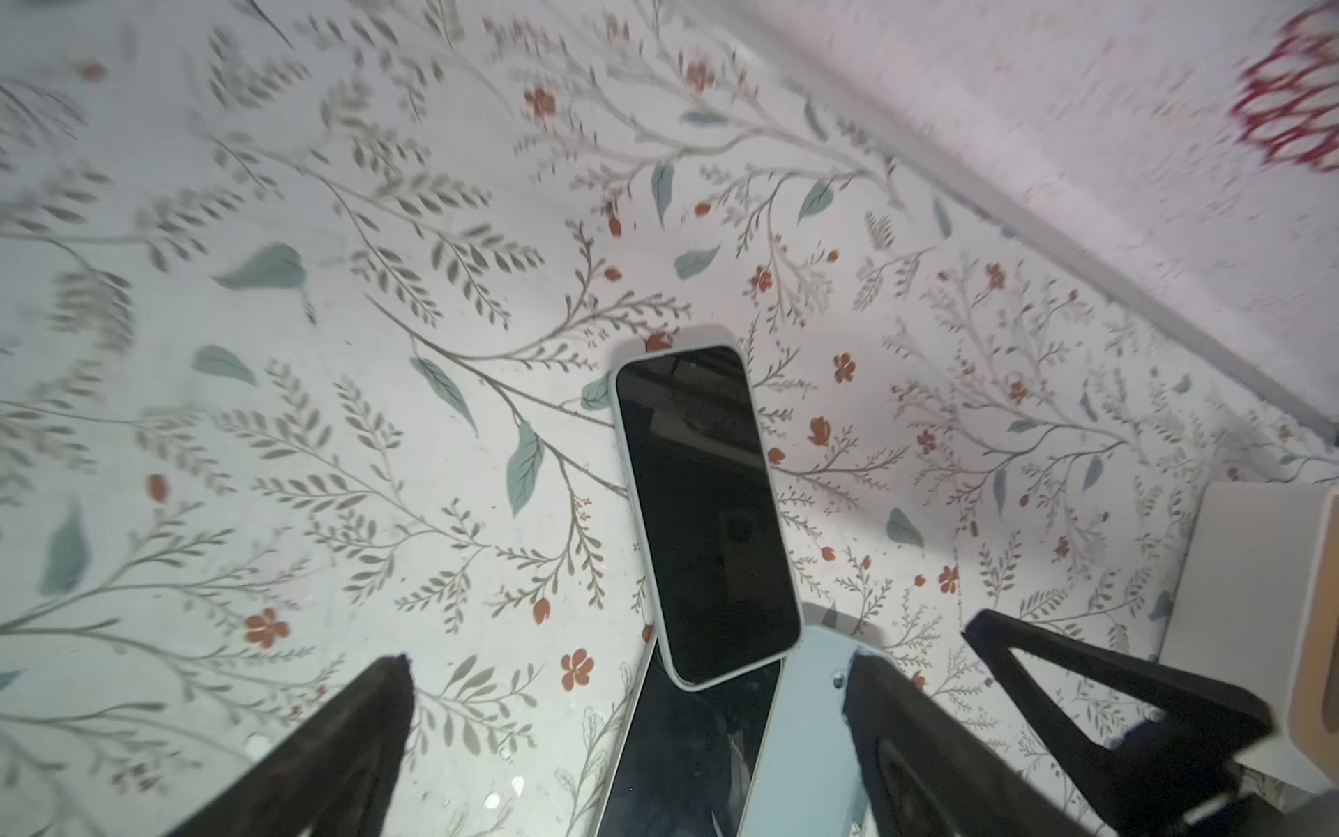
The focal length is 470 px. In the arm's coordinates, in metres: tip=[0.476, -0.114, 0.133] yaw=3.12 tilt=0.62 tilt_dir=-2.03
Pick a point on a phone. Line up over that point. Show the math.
Phone: pixel (706, 508)
Spot straight below the gripper: (543, 558)
Gap right in the image ≈ 0.079 m
Gap up in the image ≈ 0.020 m
Image right, in the arm's axes = (cos(yaw), sin(yaw)) = (cos(3.12), sin(3.12)) = (-1.000, 0.022)
Image up, in the arm's axes = (-sin(yaw), cos(yaw)) = (-0.022, -1.000)
Move = gap right · image right + gap up · image up = 0.079 · (-1.000, 0.022) + 0.020 · (-0.022, -1.000) = (-0.079, -0.018) m
Goal = tip + move = (0.476, -0.114) + (-0.079, -0.018) = (0.397, -0.132) m
Distance to move = √((-0.079)² + (-0.018)²) = 0.081 m
Lined up before the move (within 0.02 m)? 0.081 ≥ 0.02, so no
